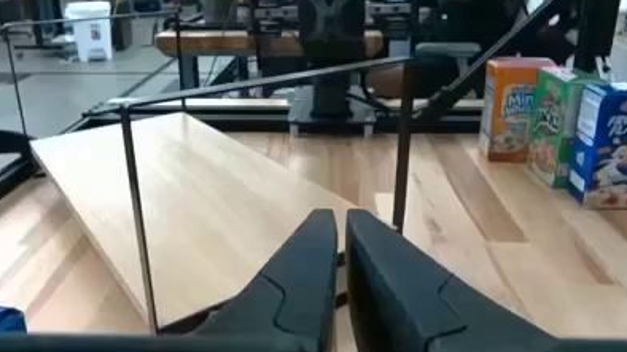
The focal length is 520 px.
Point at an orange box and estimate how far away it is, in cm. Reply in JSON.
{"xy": [511, 74], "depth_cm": 62.0}
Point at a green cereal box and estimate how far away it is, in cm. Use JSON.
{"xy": [560, 83], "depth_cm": 56.1}
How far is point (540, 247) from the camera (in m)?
0.462
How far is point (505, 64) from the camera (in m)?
0.627
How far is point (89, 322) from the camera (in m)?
0.373
